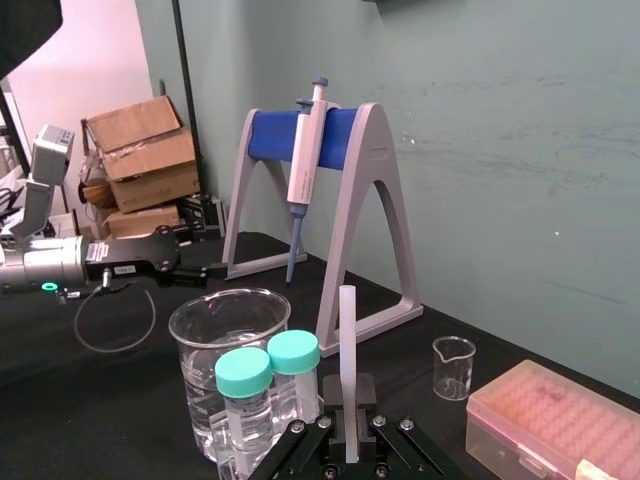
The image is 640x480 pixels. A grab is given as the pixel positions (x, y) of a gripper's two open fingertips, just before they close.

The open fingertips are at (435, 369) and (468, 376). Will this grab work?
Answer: No

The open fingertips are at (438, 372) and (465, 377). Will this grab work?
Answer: No

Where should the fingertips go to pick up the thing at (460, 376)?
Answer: [[420, 367], [484, 378]]

